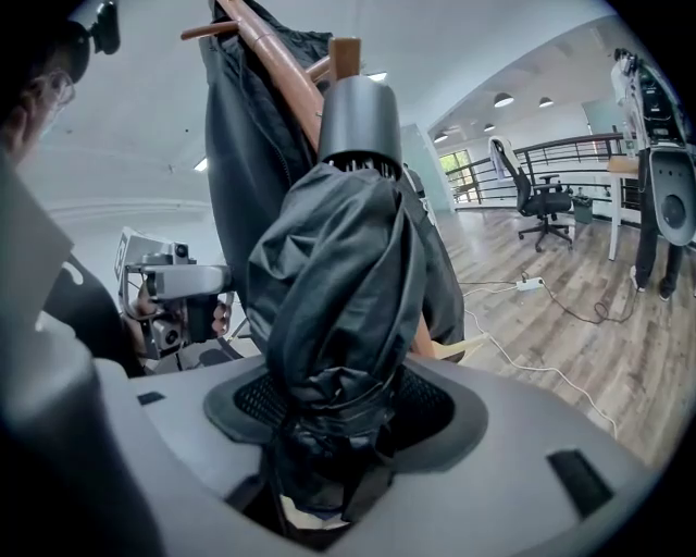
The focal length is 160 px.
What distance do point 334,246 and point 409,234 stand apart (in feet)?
0.133

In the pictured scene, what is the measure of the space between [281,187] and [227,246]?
0.376 ft

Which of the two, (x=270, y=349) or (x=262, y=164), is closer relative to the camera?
(x=270, y=349)

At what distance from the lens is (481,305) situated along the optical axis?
3.672 feet

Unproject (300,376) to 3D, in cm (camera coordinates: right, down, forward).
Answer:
(-2.3, 5.0, 7.2)

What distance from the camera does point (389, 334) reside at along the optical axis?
0.251ft

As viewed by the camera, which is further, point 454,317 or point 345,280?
point 454,317

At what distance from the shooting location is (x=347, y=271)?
0.068m

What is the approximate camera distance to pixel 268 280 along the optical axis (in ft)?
0.246

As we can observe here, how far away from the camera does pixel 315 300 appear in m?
0.068

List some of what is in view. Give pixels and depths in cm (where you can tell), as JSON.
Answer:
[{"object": "wooden coat rack pole", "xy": [277, 65]}, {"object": "folded black umbrella", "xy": [337, 283], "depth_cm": 6.8}]

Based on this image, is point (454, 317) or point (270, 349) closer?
point (270, 349)

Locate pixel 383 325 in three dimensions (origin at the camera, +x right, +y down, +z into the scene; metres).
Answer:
(0.017, 0.024, 0.075)

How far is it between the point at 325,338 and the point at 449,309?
0.235 metres

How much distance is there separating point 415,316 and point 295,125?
19.6cm

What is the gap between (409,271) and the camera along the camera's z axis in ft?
0.259

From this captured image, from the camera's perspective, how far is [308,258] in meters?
0.072

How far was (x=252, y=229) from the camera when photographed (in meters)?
0.196
